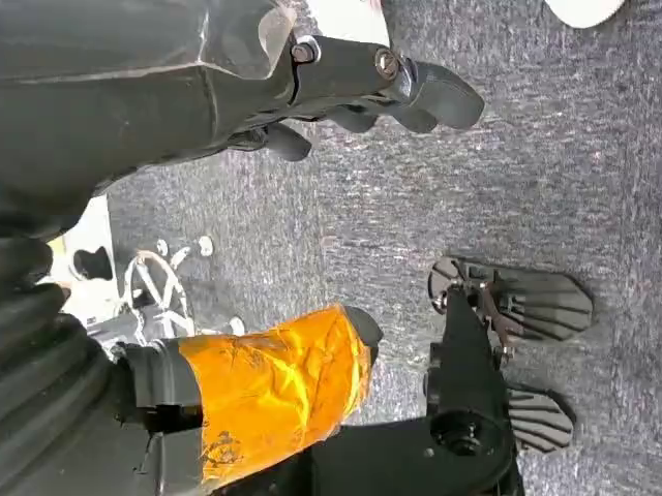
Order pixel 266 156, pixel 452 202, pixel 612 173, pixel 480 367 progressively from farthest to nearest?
pixel 266 156
pixel 452 202
pixel 612 173
pixel 480 367

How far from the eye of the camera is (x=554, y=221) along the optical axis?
23.05 inches

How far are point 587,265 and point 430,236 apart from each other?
232 millimetres

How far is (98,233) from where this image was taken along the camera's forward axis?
1.42 m

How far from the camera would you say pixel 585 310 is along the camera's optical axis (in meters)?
0.57

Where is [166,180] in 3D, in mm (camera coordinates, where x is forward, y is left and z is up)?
(1180, 421, 174)

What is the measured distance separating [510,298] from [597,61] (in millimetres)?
324

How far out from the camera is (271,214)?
0.95m

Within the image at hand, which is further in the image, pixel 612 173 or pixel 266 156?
pixel 266 156

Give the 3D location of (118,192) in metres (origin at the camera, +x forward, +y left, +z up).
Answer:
(1.356, 0.621, 0.163)

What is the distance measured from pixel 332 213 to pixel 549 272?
1.301 ft

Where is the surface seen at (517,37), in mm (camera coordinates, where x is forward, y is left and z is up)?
(582, -249, 281)

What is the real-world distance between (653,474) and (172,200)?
1.11 metres

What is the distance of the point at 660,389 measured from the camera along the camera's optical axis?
0.54m

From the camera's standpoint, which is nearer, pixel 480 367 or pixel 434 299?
pixel 480 367

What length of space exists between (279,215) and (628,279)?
628 millimetres

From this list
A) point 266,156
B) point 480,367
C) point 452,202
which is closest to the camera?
point 480,367

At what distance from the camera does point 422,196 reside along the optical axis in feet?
2.34

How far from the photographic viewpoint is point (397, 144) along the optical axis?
730 mm

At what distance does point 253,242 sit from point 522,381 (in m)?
0.61

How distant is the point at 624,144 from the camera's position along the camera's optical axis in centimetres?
51.9

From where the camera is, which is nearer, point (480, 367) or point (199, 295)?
point (480, 367)

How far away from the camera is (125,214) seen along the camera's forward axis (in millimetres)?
1344
